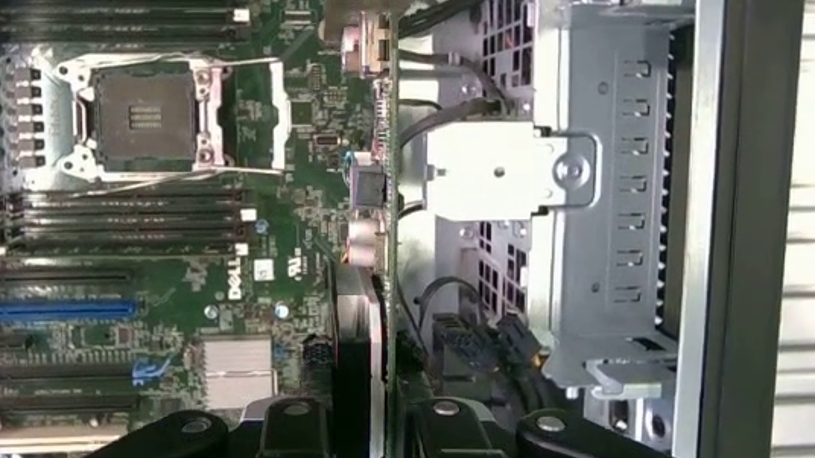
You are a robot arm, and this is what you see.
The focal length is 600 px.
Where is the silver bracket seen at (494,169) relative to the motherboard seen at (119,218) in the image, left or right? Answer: right
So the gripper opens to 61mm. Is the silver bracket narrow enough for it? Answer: Yes.
